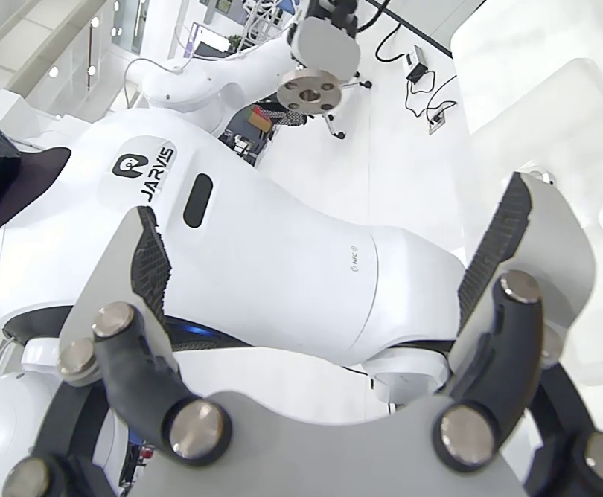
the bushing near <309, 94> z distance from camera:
29.2 cm
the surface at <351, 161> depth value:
256.7 cm
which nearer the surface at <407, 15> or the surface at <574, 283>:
the surface at <574, 283>
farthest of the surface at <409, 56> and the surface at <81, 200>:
the surface at <409, 56>
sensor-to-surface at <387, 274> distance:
50.5 cm
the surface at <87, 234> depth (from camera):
37.2 cm
